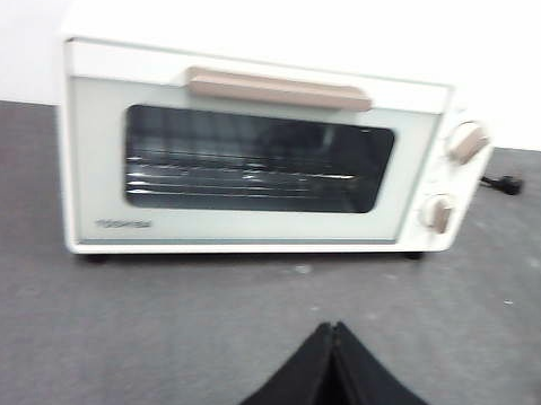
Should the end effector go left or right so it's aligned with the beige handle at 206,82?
left
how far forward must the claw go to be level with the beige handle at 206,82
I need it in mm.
251 millimeters
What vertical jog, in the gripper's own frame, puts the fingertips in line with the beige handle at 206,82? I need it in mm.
47 millimeters up
